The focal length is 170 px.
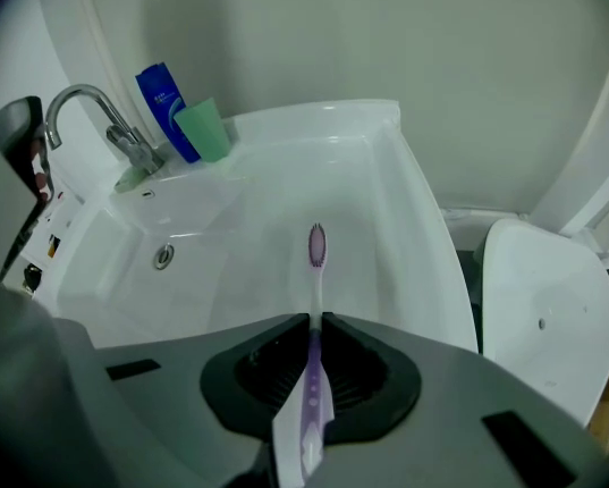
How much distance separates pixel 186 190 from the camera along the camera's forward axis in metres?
0.288

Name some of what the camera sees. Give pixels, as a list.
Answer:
- purple toothbrush (315, 279)
- sink (406, 210)

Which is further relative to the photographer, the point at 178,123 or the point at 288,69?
the point at 288,69

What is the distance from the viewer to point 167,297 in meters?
0.303

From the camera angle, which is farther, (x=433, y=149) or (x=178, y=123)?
(x=433, y=149)

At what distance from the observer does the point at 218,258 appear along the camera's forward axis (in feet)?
1.023

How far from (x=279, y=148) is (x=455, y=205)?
619 mm

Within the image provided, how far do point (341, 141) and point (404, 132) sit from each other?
236 millimetres

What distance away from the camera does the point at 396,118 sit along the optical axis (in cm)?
20.7

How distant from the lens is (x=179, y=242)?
358 mm

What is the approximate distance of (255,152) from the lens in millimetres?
276

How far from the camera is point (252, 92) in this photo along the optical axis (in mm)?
316

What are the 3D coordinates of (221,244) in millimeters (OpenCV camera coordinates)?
(-162, 3, 321)

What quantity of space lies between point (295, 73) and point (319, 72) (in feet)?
0.173

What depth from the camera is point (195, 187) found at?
11.17 inches

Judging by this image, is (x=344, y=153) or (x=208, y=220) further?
(x=208, y=220)

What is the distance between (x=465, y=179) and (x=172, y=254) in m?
0.855

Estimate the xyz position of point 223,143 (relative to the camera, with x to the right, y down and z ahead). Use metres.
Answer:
(-0.139, -0.166, 0.247)
